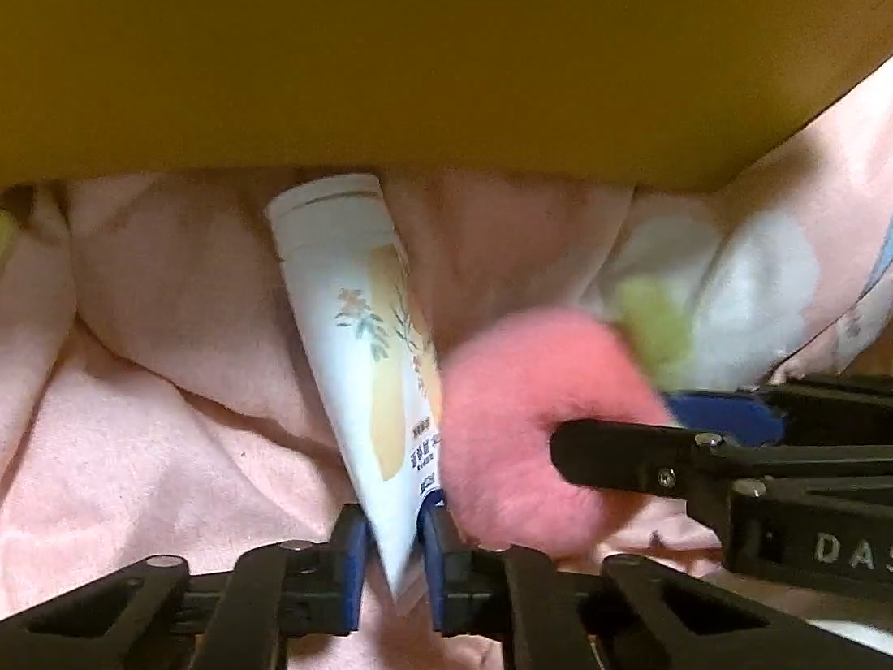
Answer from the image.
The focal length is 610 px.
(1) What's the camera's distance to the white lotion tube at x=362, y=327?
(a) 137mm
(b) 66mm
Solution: (a)
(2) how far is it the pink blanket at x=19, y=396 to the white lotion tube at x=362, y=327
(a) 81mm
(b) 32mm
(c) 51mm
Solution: (a)
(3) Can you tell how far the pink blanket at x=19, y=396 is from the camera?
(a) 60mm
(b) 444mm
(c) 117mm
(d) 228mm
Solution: (c)
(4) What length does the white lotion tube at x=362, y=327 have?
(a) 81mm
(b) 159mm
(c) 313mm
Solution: (a)
